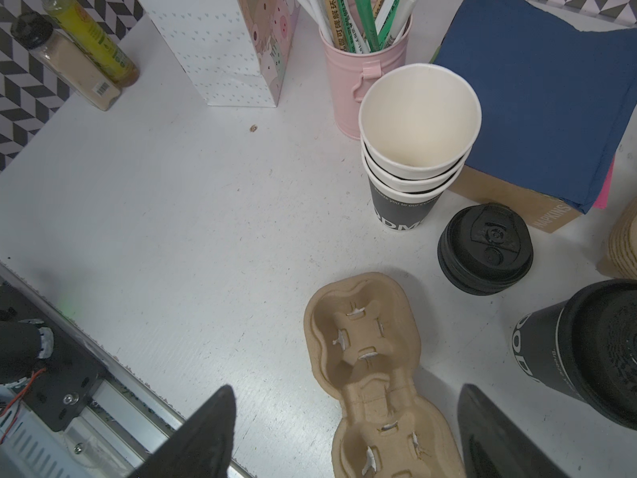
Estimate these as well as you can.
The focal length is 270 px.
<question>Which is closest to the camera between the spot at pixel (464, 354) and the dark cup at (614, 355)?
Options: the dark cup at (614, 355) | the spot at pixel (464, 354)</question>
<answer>the dark cup at (614, 355)</answer>
